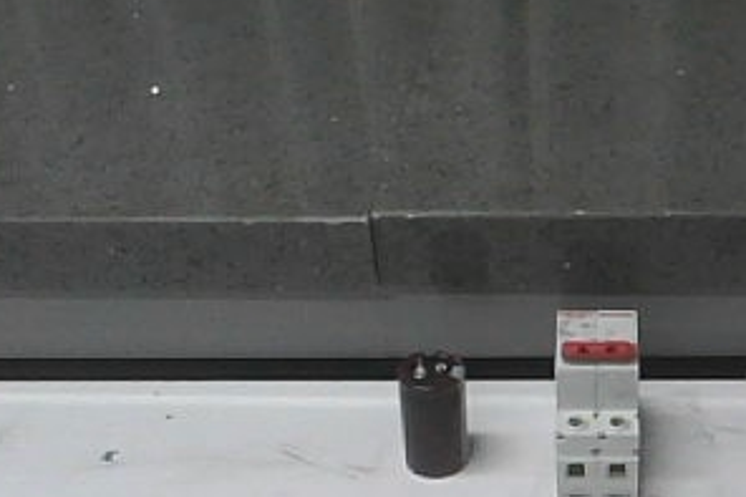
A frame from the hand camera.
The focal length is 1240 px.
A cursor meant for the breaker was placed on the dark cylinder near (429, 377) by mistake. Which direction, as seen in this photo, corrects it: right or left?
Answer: Right.
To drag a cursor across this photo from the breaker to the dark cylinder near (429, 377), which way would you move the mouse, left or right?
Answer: Left.
